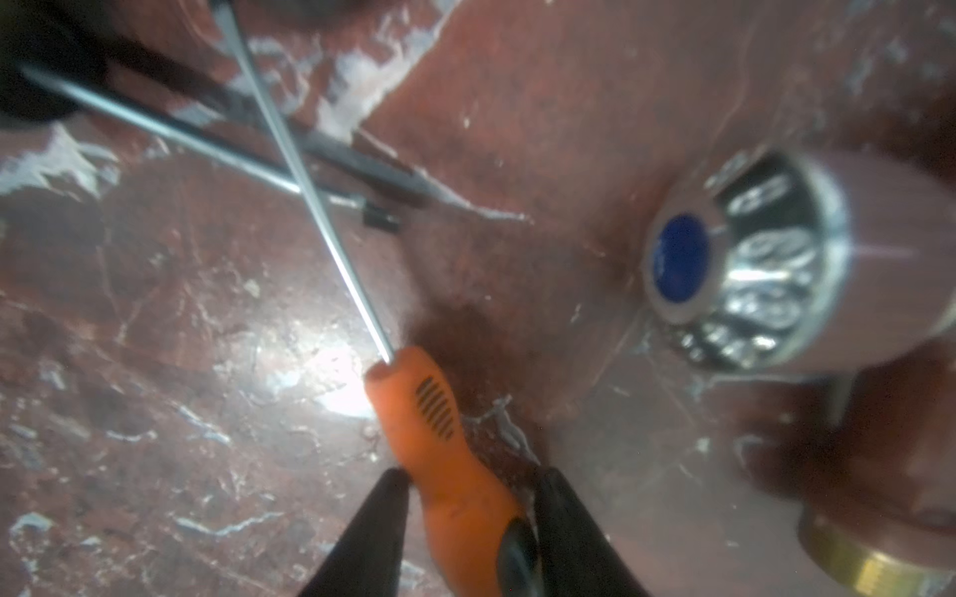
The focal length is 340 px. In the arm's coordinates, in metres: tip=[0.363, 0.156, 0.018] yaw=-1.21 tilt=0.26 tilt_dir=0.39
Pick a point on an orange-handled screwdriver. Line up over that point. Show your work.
Orange-handled screwdriver: at (440, 429)
Going straight down, the gripper lands at: (472, 486)
Error right in the picture ≈ -0.009 m
Error up in the picture ≈ 0.022 m
Picture right, in the arm's axes = (cos(yaw), sin(yaw)) = (cos(-1.21), sin(-1.21)) = (0.353, -0.936)
Picture up, in the arm's axes = (-sin(yaw), cos(yaw)) = (0.936, 0.353)
Move = error right × picture right + error up × picture up = -0.009 × (0.353, -0.936) + 0.022 × (0.936, 0.353) = (0.017, 0.016) m
Goal = tip + move = (0.363, 0.156) + (0.017, 0.016) = (0.380, 0.172) m
Distance to move = √(0.017² + 0.016²) = 0.023 m
Lined up before moving (within 0.02 m)? 0.023 ≥ 0.02, so no
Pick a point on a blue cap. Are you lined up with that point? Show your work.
Blue cap: at (680, 259)
Going straight down, the gripper lands at: (472, 486)
Error right in the picture ≈ 0.037 m
Error up in the picture ≈ 0.062 m
Picture right, in the arm's axes = (cos(yaw), sin(yaw)) = (cos(-1.21), sin(-1.21)) = (0.353, -0.936)
Picture up, in the arm's axes = (-sin(yaw), cos(yaw)) = (0.936, 0.353)
Move = error right × picture right + error up × picture up = 0.037 × (0.353, -0.936) + 0.062 × (0.936, 0.353) = (0.071, -0.013) m
Goal = tip + move = (0.363, 0.156) + (0.071, -0.013) = (0.434, 0.143) m
Distance to move = √(0.071² + (-0.013)²) = 0.072 m
Lined up (within 0.02 m)? 0.072 ≥ 0.02, so no
